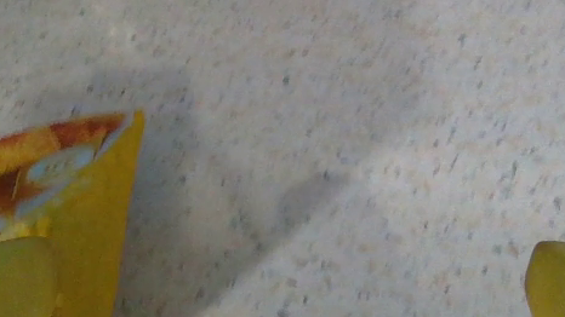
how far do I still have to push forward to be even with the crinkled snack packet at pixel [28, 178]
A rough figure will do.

5cm.

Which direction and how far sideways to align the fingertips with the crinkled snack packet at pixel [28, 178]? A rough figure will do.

8cm to the left.

